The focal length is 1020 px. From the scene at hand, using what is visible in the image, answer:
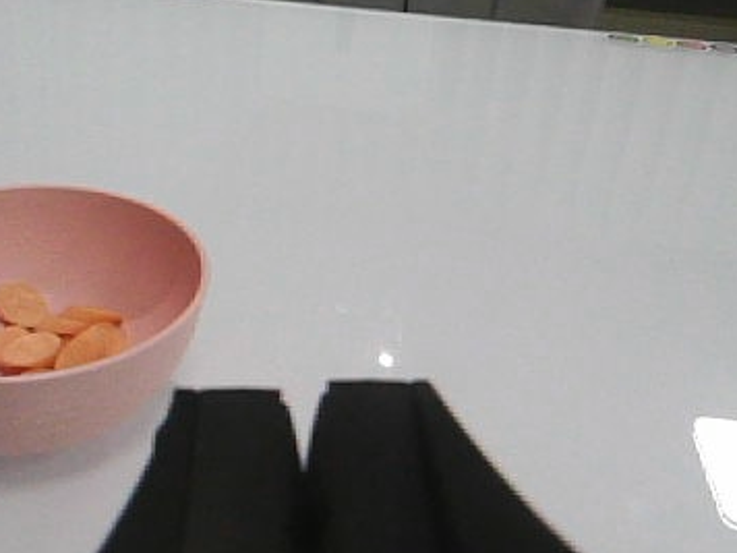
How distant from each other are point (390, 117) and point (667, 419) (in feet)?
1.037

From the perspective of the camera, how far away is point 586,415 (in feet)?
1.398

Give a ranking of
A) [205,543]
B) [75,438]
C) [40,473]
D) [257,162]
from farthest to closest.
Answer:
[257,162]
[40,473]
[75,438]
[205,543]

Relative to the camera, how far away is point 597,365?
458 millimetres

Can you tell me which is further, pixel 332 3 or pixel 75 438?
pixel 332 3

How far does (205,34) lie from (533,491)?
20.59 inches

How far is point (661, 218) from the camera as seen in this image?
0.590 meters

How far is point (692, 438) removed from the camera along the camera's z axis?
423 millimetres

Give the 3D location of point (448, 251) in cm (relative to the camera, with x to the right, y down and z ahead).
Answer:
(4.1, -1.3, 53.0)

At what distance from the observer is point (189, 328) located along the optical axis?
1.159 ft

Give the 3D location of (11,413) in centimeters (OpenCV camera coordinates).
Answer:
(-11.1, 4.2, 31.4)

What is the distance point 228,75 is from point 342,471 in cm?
63.9

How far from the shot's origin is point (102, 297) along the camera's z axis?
418 millimetres

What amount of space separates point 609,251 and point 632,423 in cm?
14.4

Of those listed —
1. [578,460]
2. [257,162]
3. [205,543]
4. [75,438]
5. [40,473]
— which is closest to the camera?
[205,543]

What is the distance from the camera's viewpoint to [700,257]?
21.80 inches

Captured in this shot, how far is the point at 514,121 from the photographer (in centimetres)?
69.5

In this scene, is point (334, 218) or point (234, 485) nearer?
point (234, 485)

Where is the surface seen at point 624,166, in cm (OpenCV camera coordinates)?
(15.7, -6.9, 64.5)

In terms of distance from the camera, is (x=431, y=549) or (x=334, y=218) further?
(x=334, y=218)

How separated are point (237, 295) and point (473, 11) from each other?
3.014 feet

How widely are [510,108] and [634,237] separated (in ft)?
0.592

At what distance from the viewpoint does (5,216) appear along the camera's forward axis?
409mm
